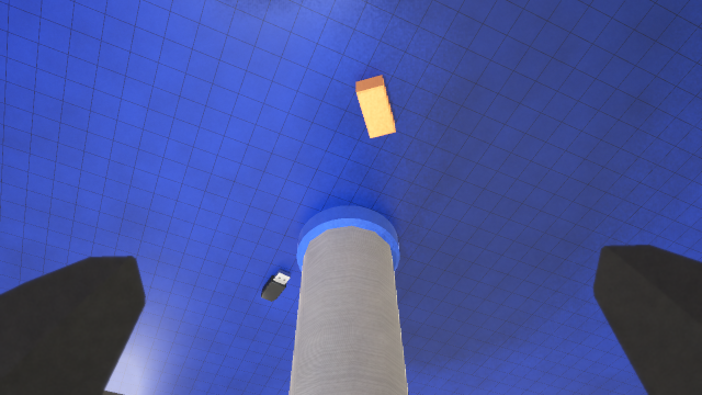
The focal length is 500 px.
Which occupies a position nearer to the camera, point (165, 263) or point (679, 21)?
point (679, 21)

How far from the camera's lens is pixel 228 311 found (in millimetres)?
504

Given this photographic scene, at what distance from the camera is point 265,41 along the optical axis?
339mm

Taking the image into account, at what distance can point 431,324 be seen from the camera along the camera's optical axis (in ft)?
1.704

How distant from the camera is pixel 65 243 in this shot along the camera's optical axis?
1.466 feet

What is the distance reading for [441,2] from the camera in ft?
1.067

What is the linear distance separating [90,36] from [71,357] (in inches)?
12.44

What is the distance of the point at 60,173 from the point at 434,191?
303mm

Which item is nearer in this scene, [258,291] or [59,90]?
[59,90]

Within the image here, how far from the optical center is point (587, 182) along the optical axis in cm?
41.3

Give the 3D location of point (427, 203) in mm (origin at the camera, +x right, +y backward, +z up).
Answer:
(64, -424, -5)

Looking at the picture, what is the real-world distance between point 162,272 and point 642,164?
427mm

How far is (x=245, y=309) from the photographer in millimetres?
503

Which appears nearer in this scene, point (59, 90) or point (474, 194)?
point (59, 90)

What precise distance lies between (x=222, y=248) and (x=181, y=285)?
2.63 inches

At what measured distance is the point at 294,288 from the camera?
0.485m

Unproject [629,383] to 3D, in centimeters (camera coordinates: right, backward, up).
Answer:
(32.6, -58.8, -21.8)
